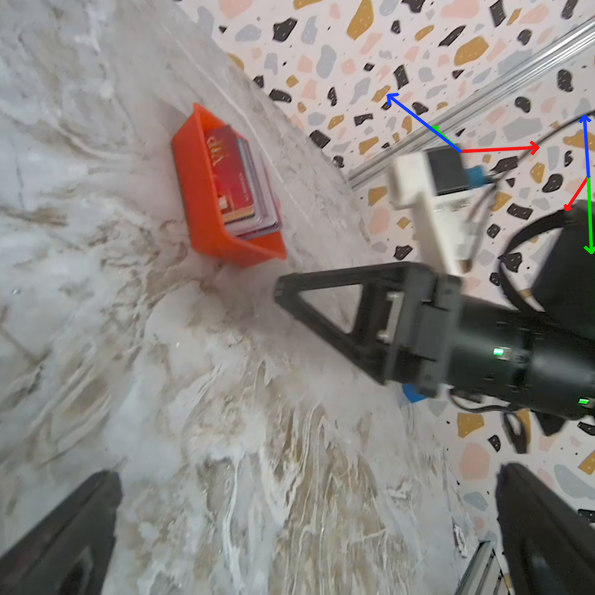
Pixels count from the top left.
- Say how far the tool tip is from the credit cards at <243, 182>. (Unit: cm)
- 29.3 centimeters
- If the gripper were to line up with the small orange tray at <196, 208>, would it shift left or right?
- left
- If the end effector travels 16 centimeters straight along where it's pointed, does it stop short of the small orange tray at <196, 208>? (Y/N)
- Y
